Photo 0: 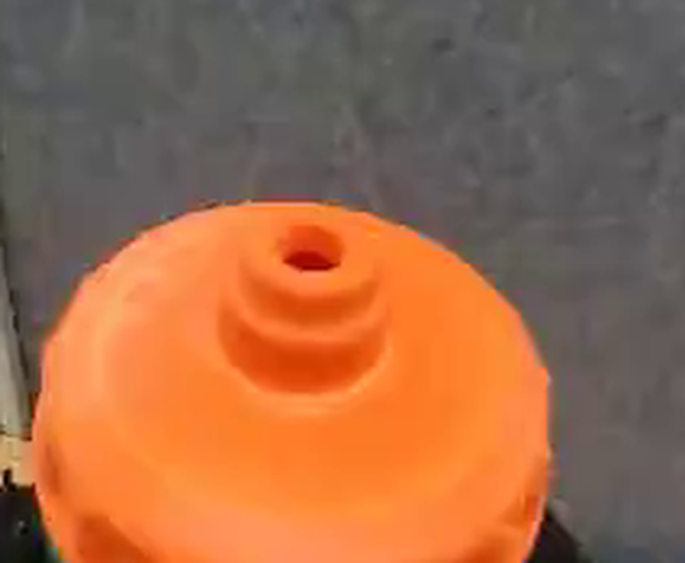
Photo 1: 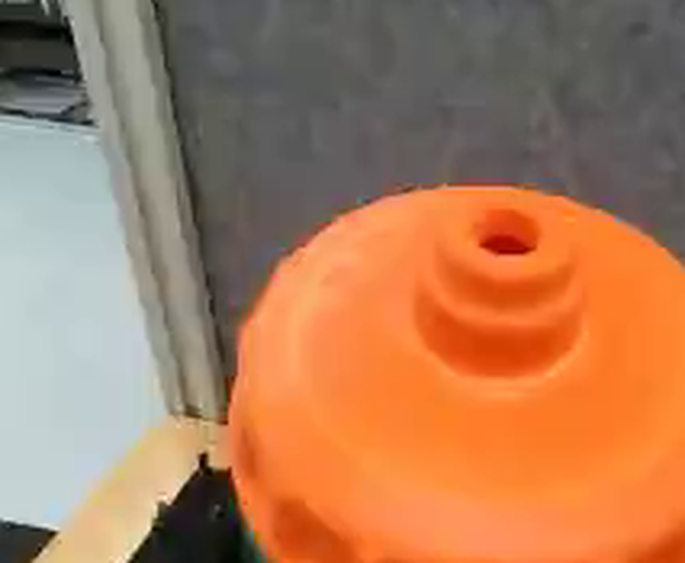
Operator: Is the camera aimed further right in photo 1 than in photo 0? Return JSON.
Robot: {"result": "no"}
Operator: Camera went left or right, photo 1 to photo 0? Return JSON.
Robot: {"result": "right"}
